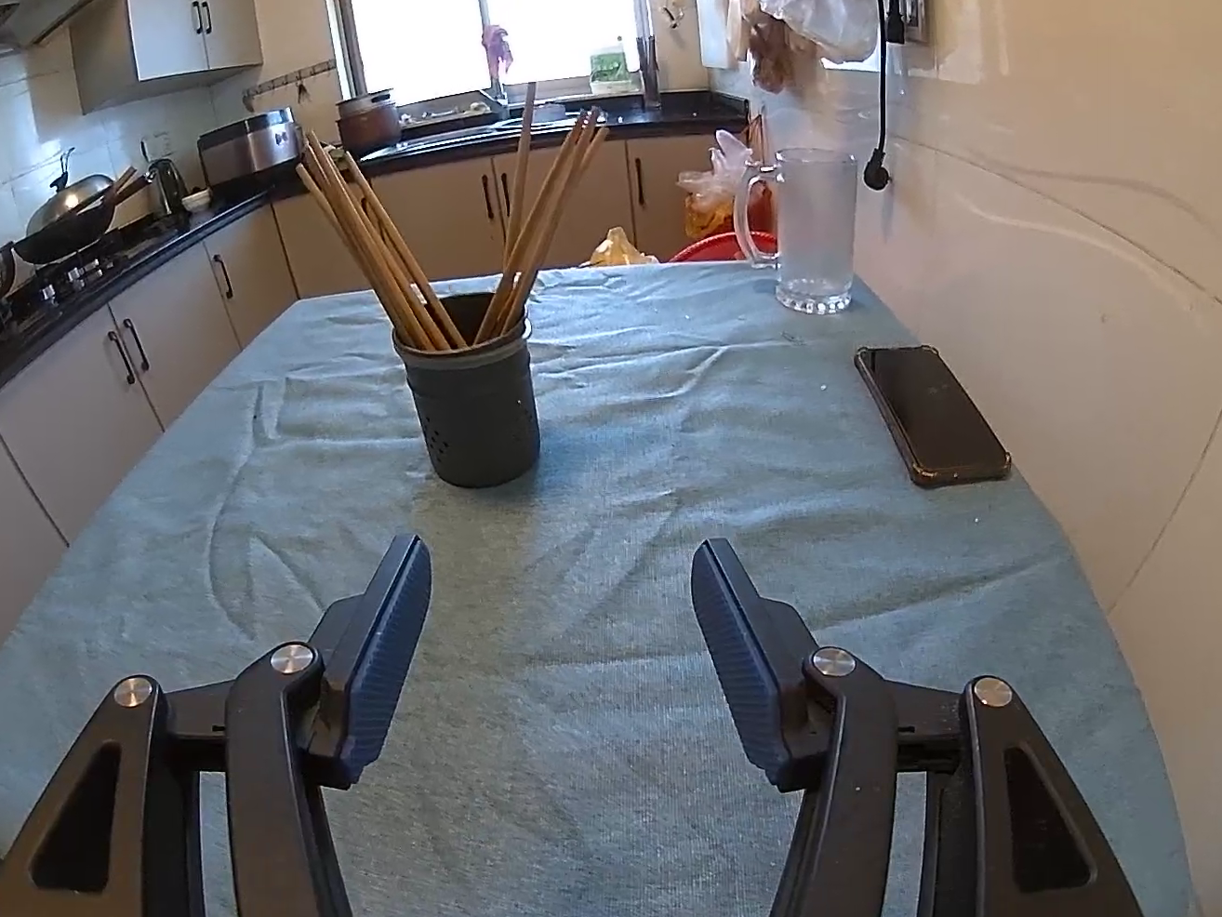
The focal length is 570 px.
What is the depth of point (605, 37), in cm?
176.4
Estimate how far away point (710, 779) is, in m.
0.18
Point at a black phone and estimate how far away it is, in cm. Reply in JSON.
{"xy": [943, 438], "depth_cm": 32.1}
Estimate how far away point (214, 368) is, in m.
1.30
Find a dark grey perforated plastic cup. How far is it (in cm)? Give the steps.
Location: (473, 396)
Edges: (417, 412), (533, 399)
Span in pixels = √((533 - 417)² + (412 - 399)²) = 117 px
True span ≈ 7.1 cm
Distance from the camera = focal length · true span / span in pixels = 570 · 7.1 / 117 = 34.6 cm
